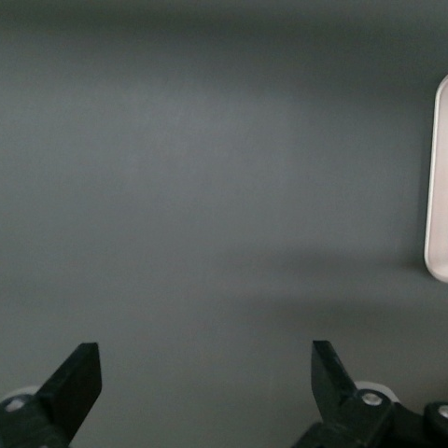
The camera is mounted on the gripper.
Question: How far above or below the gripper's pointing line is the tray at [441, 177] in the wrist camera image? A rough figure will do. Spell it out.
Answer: up: seven centimetres

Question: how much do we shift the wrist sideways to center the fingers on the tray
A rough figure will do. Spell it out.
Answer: right: twenty-nine centimetres

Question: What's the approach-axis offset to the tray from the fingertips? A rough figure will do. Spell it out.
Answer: thirty-two centimetres

